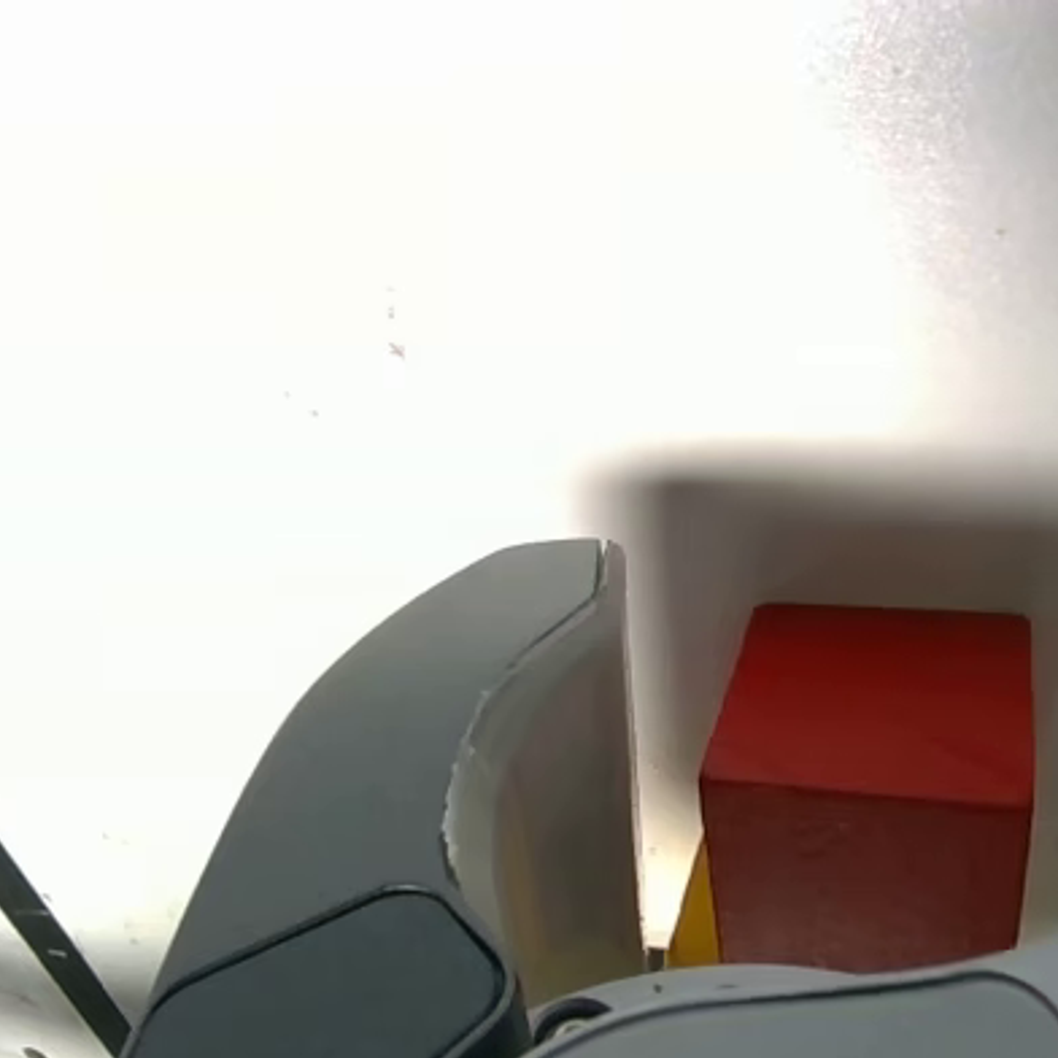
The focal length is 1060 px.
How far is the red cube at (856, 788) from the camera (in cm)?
12.2
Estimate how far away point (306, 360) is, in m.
0.16
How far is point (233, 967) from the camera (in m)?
0.07
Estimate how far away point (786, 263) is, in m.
0.13
